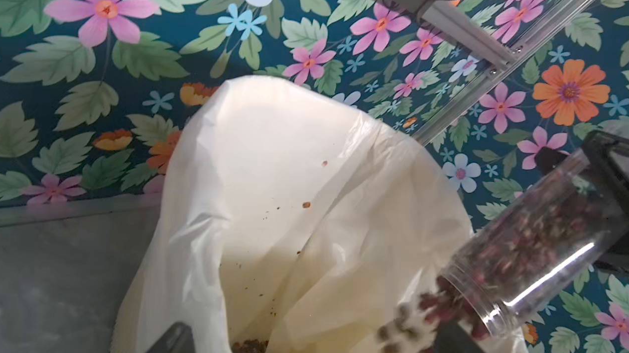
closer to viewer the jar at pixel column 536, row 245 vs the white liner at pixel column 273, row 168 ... The jar.
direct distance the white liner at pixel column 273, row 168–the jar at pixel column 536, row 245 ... 20.3 centimetres.
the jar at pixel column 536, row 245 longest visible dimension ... 10.6 centimetres.
